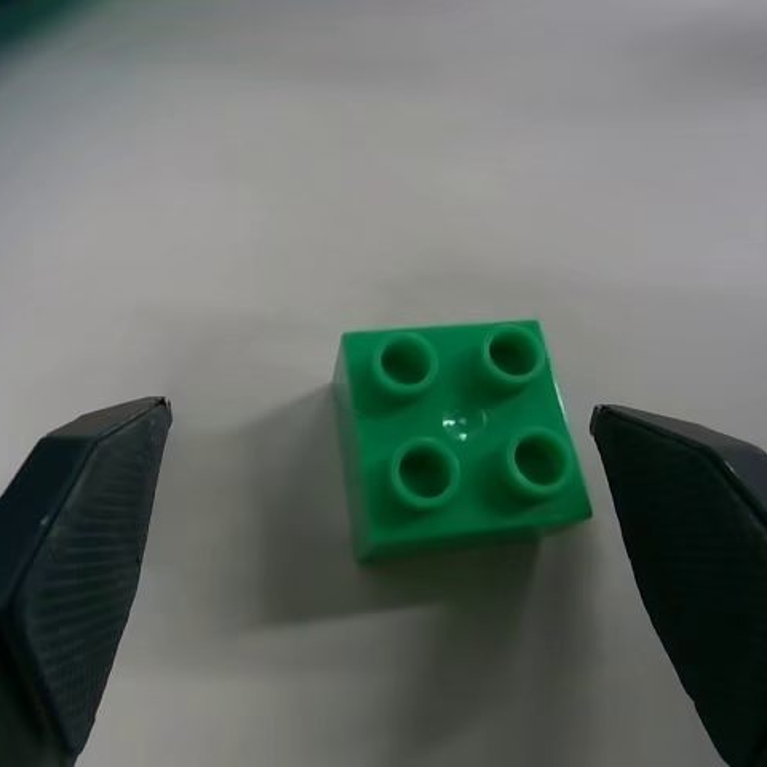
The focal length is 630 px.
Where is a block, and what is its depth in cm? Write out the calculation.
Location: (460, 437)
Edges: (439, 327), (473, 535)
Size in pixels = √((473 - 439)² + (535 - 327)²) = 211 px
Physical size ≈ 3.1 cm
Depth = focal length · physical size / size in pixels = 630 · 3.1 / 211 = 9.3 cm
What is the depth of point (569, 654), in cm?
9.5
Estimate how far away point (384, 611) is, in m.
0.099
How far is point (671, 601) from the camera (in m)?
0.076
